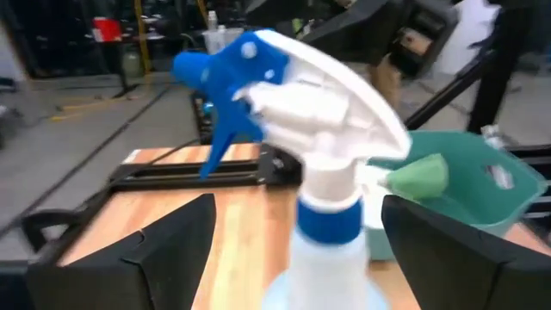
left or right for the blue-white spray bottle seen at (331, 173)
right
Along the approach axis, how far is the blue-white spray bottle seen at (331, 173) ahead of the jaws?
6 millimetres
